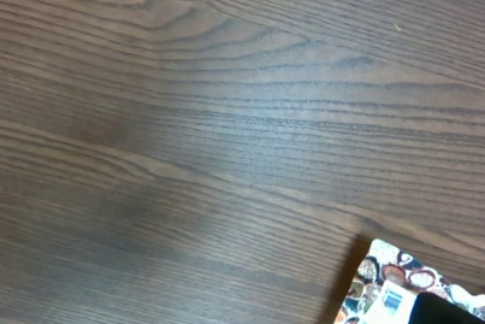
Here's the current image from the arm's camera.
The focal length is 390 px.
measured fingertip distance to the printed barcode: 30.2 cm
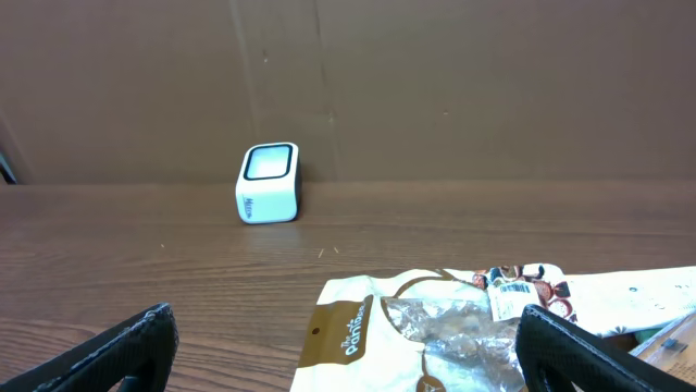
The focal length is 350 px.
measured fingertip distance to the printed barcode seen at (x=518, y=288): 26.3 cm
